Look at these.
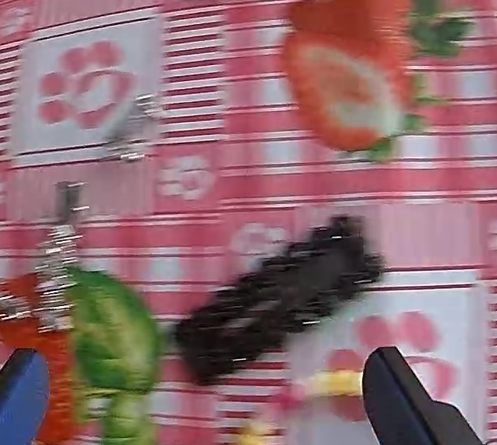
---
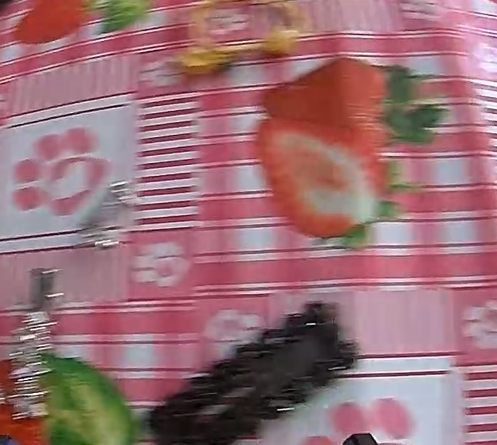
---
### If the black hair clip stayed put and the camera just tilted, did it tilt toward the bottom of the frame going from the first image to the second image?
no

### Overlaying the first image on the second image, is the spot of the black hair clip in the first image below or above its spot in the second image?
above

